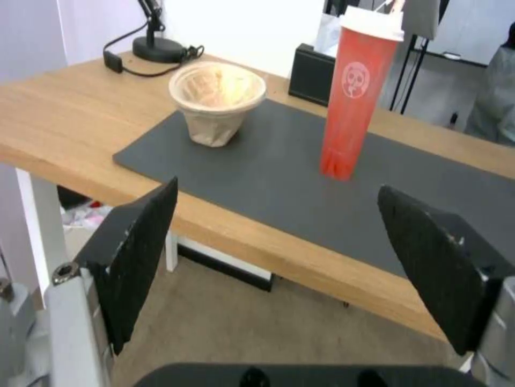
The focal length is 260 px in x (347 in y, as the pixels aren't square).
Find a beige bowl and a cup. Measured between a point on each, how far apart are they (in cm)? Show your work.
Beige bowl: pixel (213, 93), depth ≈ 52.4 cm
Cup: pixel (370, 35), depth ≈ 34.1 cm
Gap across the image ≈ 23.6 cm
Depth gap = 52.4 - 34.1 = 18.3 cm
Distance = √(gap across the image² + depth gap²) = √(23.6² + 18.3²) = 29.9 cm
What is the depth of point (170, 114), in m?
0.507
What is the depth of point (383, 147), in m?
0.591
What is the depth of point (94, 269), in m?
0.077
